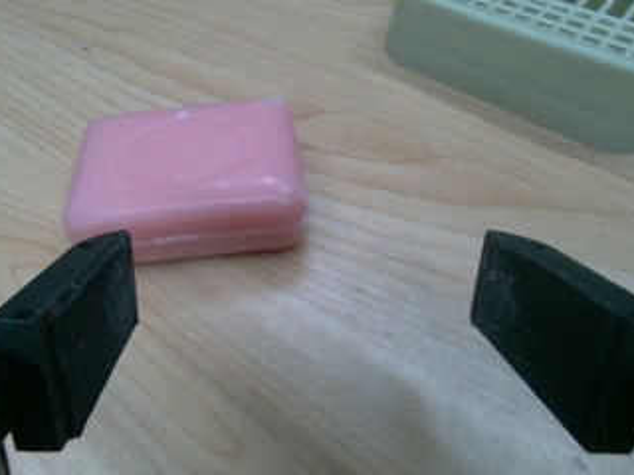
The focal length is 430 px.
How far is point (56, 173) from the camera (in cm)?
18.0
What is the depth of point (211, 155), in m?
0.140
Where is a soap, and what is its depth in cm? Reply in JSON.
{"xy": [187, 177], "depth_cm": 13.6}
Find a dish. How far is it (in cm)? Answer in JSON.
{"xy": [543, 60], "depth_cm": 16.2}
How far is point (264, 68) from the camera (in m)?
0.210
